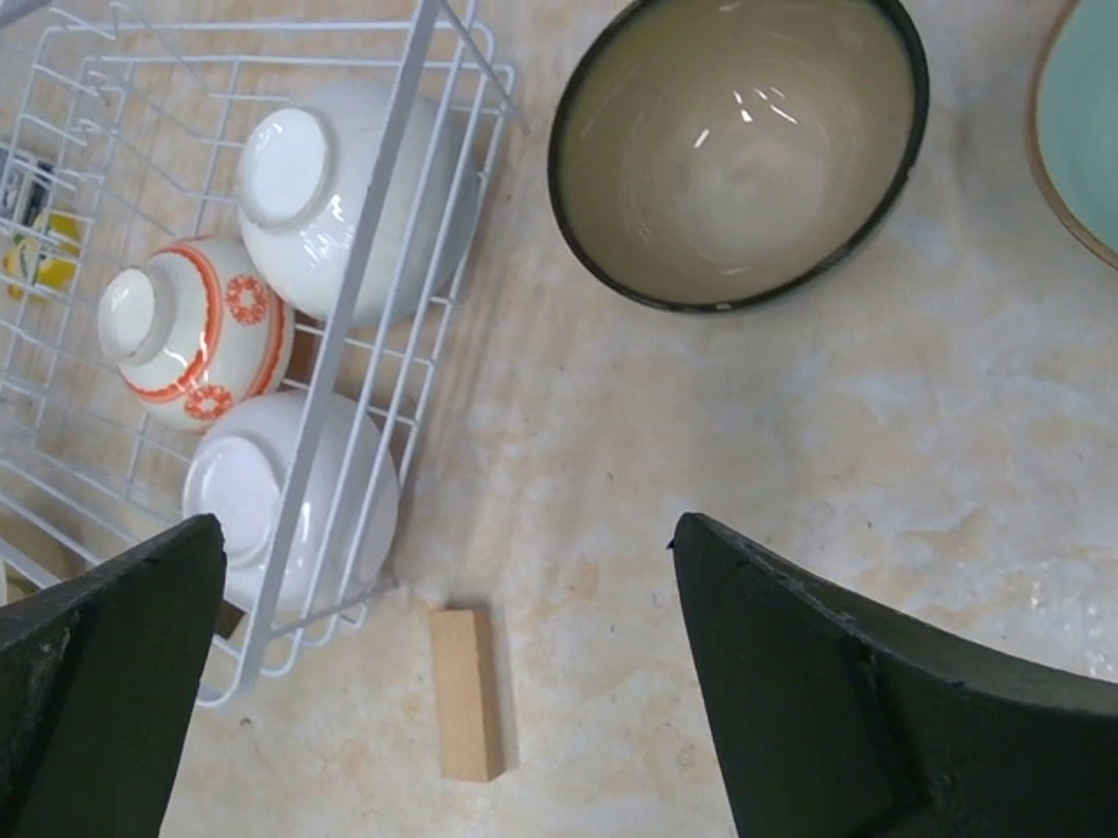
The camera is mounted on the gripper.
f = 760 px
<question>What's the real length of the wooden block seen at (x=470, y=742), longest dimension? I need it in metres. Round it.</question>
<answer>I'd say 0.07 m.</answer>
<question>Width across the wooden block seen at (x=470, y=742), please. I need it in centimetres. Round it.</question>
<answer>I'd put it at 3 cm.</answer>
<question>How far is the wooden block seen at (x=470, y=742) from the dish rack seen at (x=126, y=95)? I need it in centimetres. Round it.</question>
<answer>Best guess: 50 cm.</answer>
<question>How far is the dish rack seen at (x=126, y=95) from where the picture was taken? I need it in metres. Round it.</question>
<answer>0.54 m from the camera.</answer>
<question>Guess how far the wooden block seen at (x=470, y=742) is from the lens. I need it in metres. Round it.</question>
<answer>About 0.34 m from the camera.</answer>
